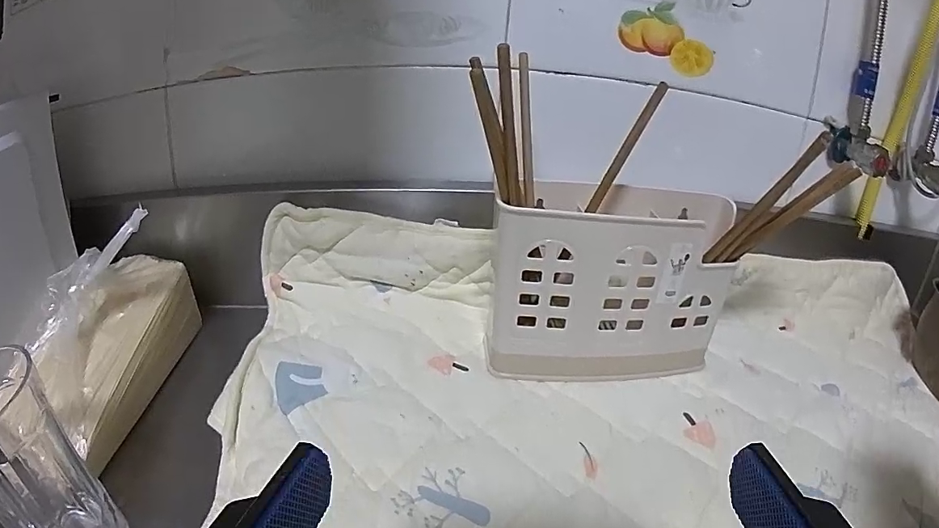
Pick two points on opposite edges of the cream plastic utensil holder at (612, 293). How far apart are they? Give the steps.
Actual size ≈ 15.5 cm
Opposite edges: (607, 379), (617, 185)
Apparent size = √((617 - 607)² + (379 - 185)²) = 194 px
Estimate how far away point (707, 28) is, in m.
0.40
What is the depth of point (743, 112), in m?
0.44
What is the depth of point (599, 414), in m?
0.36
